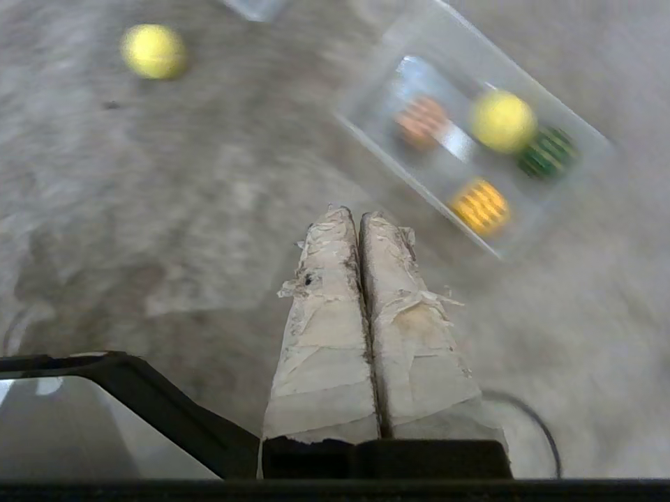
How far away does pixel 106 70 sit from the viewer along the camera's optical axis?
61.4cm

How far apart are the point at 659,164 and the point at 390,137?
34.2 cm

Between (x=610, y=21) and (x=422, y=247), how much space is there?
37.7 centimetres

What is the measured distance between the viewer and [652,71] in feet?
1.919

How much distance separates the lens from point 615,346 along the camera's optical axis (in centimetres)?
58.1

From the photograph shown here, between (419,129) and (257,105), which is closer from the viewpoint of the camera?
(419,129)

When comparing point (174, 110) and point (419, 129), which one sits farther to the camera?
point (174, 110)

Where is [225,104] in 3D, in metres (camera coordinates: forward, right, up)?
(0.606, -0.150, 0.200)

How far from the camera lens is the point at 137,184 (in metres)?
0.610

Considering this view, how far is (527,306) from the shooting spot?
23.06 inches

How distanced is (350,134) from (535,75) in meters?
0.251

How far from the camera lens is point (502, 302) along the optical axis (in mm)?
587

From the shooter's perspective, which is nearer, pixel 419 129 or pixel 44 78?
pixel 419 129

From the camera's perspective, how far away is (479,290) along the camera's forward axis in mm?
589

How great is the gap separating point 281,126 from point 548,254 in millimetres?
386

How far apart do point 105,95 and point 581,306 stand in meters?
0.697

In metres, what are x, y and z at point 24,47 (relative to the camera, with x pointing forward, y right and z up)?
(0.620, -0.444, 0.291)

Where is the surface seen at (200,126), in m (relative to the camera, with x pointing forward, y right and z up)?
(0.607, -0.184, 0.170)

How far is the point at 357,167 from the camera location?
0.598 m

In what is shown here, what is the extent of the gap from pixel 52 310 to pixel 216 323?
23.7cm

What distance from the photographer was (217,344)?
1.975ft
